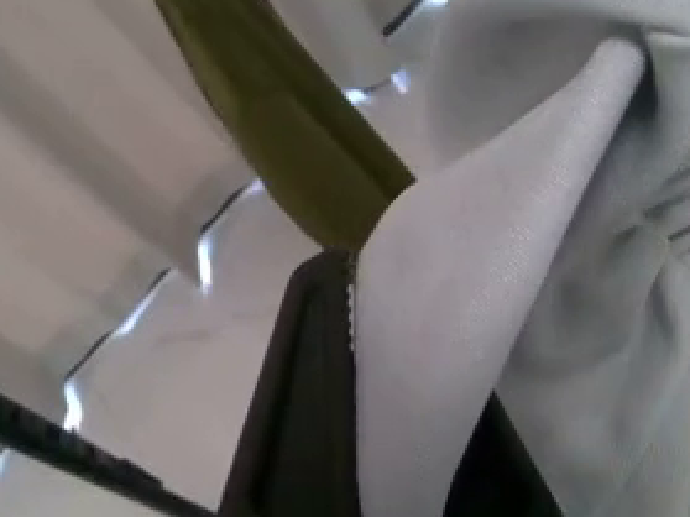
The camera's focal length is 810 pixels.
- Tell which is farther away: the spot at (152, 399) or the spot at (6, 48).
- the spot at (152, 399)
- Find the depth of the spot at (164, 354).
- 157 centimeters
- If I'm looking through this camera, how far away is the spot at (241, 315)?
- 154 centimeters
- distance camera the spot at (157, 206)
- 155 centimeters
